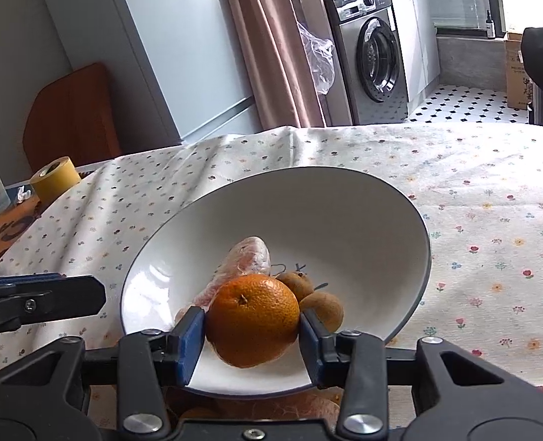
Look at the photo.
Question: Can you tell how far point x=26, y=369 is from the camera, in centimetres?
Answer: About 6.8 cm

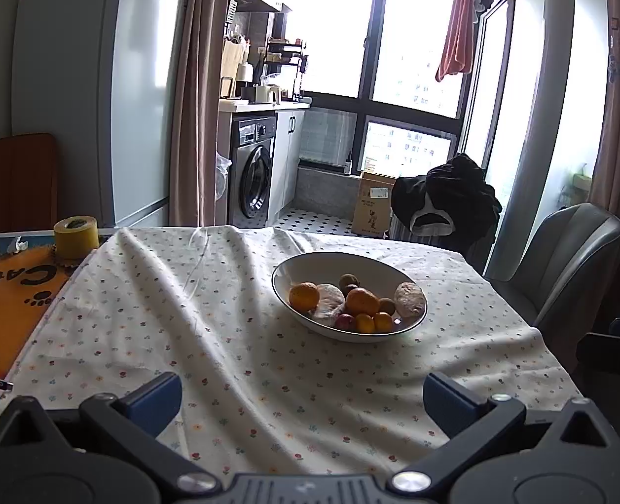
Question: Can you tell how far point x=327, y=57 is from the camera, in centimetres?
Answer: About 281.2 cm

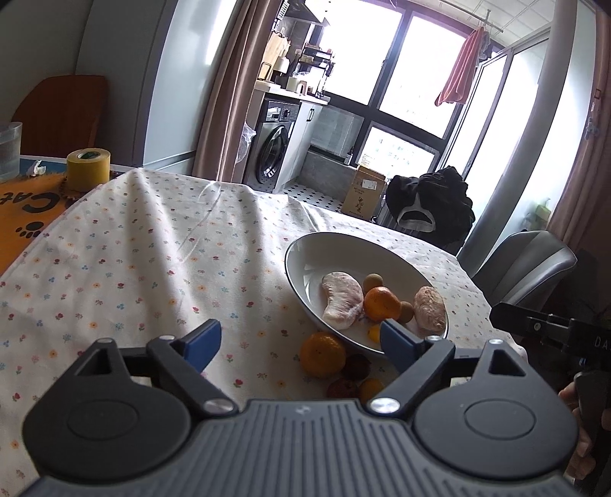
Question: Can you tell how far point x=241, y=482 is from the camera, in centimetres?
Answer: About 3.6 cm

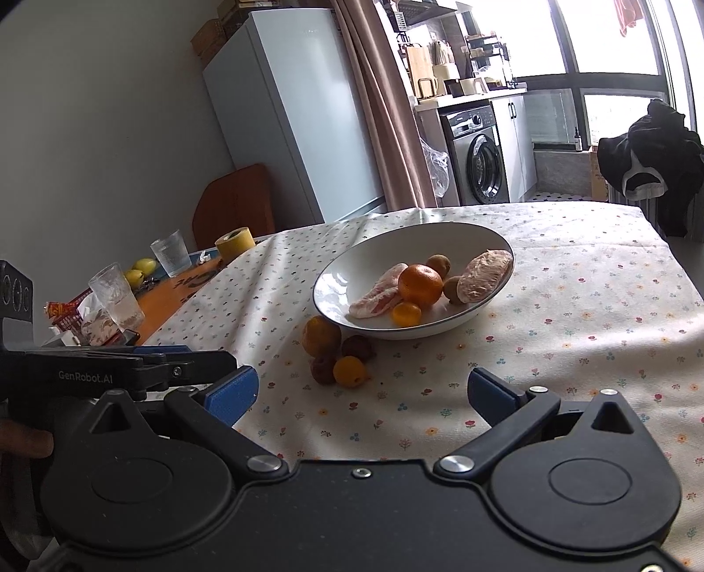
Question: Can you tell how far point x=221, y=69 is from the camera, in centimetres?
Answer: About 104.3 cm

